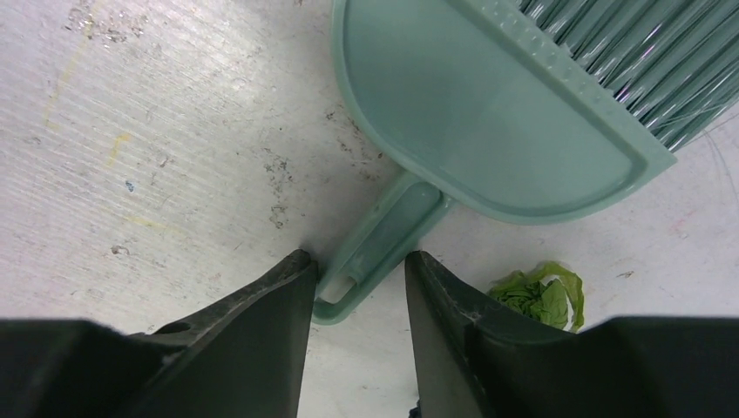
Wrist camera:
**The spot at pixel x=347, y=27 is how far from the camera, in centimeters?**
10.3 cm.

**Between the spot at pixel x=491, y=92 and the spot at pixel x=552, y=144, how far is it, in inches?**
1.2 in.

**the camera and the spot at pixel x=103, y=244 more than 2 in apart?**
Yes.

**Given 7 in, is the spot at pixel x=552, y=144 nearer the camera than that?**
Yes.

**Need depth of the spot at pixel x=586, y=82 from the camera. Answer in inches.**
4.5 in.

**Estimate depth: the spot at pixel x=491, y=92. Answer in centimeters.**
11.6 cm.

